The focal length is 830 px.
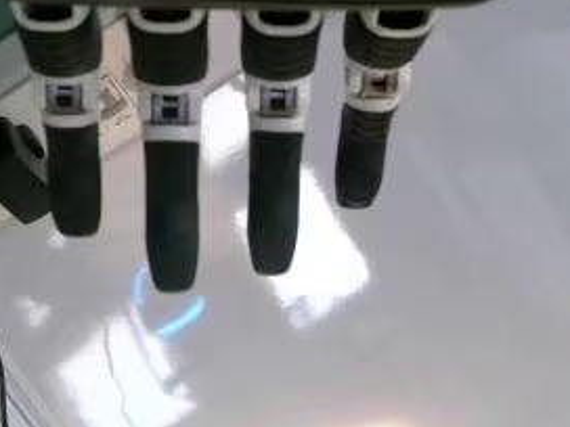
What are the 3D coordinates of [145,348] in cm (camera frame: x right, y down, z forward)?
(-9.4, 9.2, 54.5)

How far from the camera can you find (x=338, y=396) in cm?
56.6

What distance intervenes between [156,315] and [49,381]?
0.09 meters

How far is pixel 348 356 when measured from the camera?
0.56m

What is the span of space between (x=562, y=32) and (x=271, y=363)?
0.30m

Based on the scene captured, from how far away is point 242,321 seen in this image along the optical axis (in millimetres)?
549

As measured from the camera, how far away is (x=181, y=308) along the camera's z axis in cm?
54.5

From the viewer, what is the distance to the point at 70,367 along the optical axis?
54.2 centimetres

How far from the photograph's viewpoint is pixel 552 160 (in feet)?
1.82

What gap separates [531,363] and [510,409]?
38 millimetres

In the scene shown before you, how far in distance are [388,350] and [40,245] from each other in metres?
0.25

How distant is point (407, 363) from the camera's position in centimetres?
56.8

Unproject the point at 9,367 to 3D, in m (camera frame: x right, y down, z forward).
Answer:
(-0.188, 0.107, 0.539)

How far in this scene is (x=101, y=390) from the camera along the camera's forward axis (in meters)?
0.55

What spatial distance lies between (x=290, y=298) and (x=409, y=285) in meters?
0.08

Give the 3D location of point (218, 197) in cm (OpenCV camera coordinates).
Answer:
(-4.4, -1.0, 54.3)

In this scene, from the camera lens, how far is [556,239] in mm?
566

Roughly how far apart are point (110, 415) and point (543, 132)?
35.8cm
